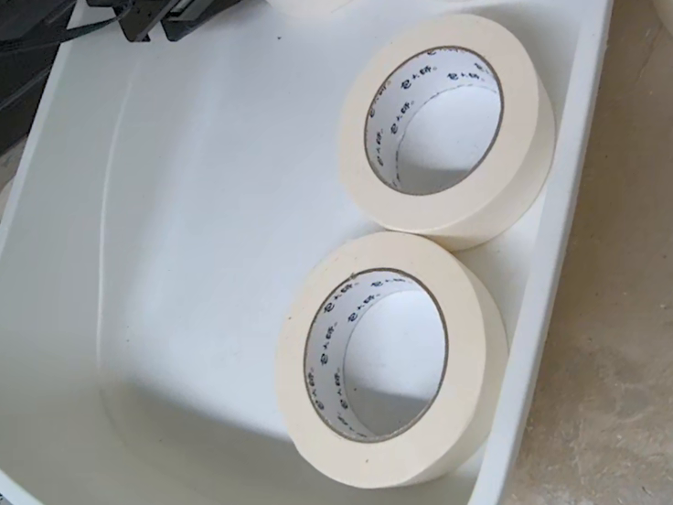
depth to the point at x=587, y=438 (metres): 0.273
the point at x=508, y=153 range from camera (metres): 0.292
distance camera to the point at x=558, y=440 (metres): 0.280
